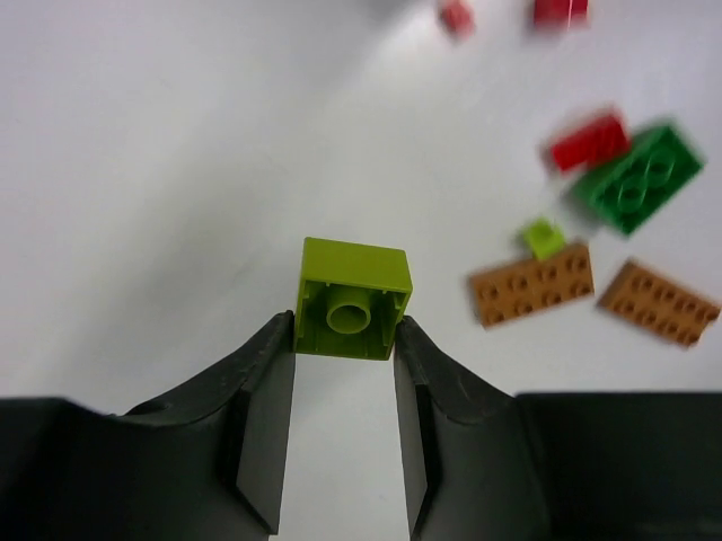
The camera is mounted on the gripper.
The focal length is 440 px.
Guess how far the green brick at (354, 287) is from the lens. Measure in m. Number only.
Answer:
0.130
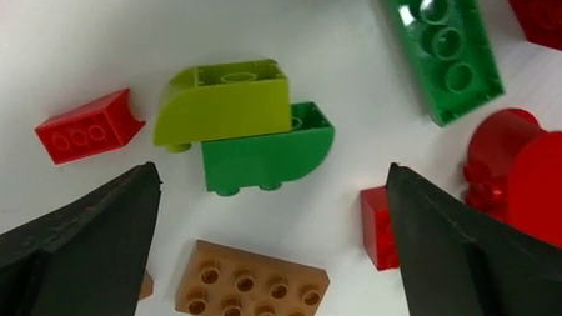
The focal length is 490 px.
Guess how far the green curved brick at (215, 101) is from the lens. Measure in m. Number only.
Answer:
0.164
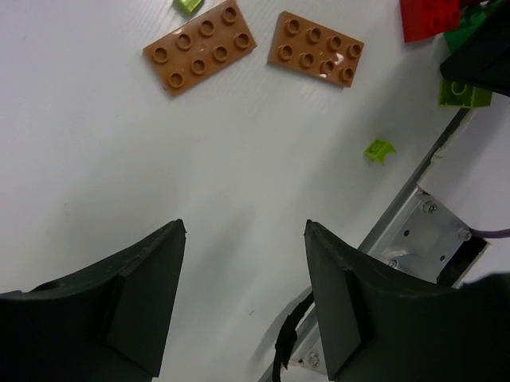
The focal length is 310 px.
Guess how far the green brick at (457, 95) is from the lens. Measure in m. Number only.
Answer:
0.243
